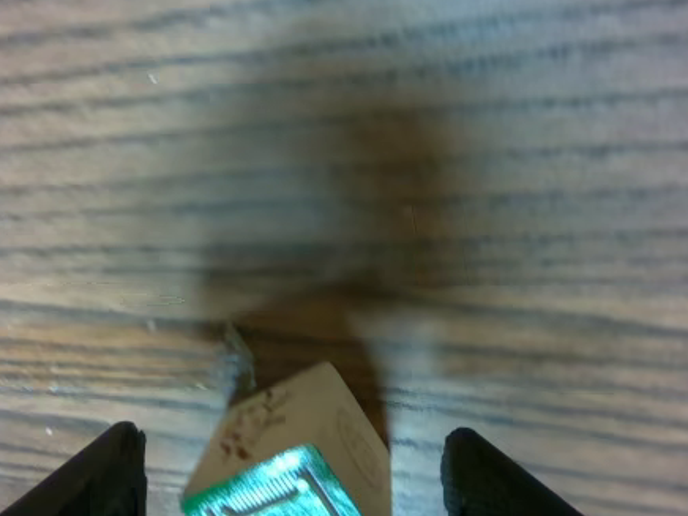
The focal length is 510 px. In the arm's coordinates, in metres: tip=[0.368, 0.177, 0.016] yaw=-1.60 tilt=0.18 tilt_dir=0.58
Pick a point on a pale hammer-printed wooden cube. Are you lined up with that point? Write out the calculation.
Pale hammer-printed wooden cube: at (287, 489)
Where the gripper would land: (305, 452)
Error right in the picture ≈ -0.002 m
Error up in the picture ≈ -0.002 m
Picture right, in the arm's axes = (cos(yaw), sin(yaw)) = (cos(-1.60), sin(-1.60)) = (-0.029, -1.000)
Picture up, in the arm's axes = (-sin(yaw), cos(yaw)) = (1.000, -0.029)
Move = error right × picture right + error up × picture up = -0.002 × (-0.029, -1.000) + (-0.002) × (1.000, -0.029) = (-0.002, 0.002) m
New position = tip + move = (0.368, 0.177) + (-0.002, 0.002) = (0.366, 0.179) m
Length of the move = √((-0.002)² + 0.002²) = 0.003 m
Lined up (within 0.02 m)? 0.003 < 0.02, so yes
